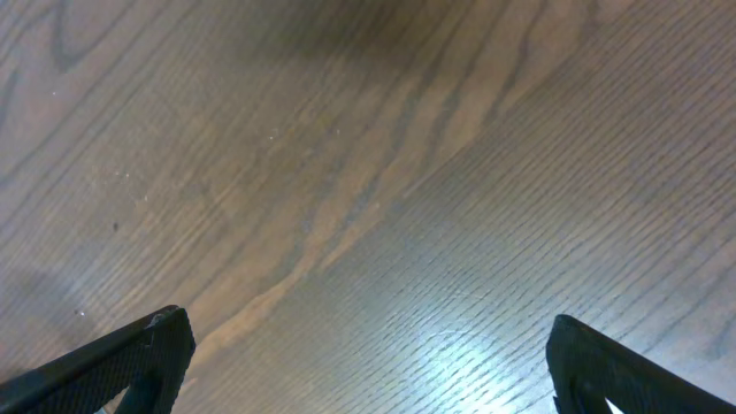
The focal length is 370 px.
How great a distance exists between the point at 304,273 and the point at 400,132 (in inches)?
4.54

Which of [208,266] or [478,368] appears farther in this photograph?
[208,266]

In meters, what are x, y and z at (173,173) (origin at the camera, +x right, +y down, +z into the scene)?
(-0.142, -0.024, 0.275)

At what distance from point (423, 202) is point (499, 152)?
0.054 metres

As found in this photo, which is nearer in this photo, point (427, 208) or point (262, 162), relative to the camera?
point (427, 208)

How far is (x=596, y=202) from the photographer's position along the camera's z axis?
0.692 feet

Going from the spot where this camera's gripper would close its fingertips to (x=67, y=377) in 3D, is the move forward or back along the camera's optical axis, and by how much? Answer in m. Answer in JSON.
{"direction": "back", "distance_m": 0.033}

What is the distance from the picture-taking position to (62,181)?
0.301 m

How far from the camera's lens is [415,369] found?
247 millimetres

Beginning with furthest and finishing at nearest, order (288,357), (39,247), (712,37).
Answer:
(39,247)
(288,357)
(712,37)

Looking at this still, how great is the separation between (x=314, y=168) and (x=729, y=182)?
232mm

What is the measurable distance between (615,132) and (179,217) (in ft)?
0.954

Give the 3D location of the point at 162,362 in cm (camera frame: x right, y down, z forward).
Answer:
(-4.6, 3.6, 8.5)

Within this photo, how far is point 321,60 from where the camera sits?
9.43 inches

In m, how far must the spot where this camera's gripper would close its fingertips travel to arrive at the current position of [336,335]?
0.174

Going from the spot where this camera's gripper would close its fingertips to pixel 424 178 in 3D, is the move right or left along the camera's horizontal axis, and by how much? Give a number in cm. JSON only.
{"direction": "right", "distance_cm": 3.8}

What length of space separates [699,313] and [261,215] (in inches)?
10.60

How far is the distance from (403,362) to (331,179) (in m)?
0.131

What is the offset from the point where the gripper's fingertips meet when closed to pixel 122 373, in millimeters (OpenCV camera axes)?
(-47, -2, -23)

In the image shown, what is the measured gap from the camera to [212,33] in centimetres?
25.6

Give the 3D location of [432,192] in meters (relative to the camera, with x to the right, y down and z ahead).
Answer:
(0.042, -0.008, 0.232)

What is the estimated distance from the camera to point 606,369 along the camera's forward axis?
7.2 cm

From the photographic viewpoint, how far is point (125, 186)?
0.287m

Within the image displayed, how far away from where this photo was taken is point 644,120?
0.659 ft

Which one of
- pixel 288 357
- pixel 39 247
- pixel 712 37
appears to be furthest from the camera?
pixel 39 247

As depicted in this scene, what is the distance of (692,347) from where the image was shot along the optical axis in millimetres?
207
